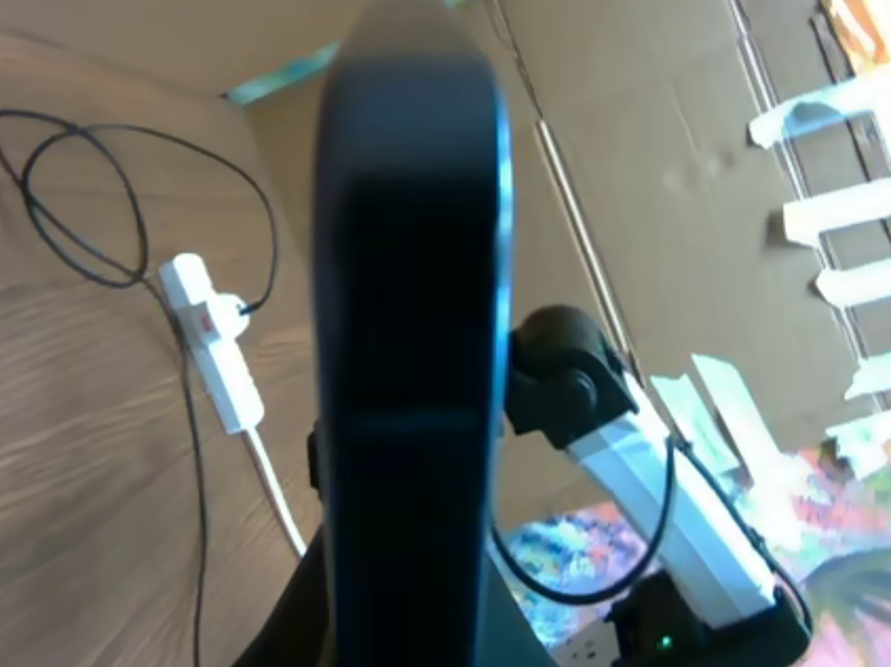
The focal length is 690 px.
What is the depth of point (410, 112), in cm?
4.8
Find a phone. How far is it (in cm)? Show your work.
Location: (412, 317)
Edge pixels: (317, 334), (505, 334)
Apparent span = 505 - 317 = 188 px
True span ≈ 1.4 cm
Depth = focal length × true span / apparent span = 690 × 1.4 / 188 = 5.1 cm
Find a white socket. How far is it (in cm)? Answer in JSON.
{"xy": [218, 345], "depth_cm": 76.0}
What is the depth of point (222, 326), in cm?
73.5
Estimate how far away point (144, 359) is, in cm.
67.7
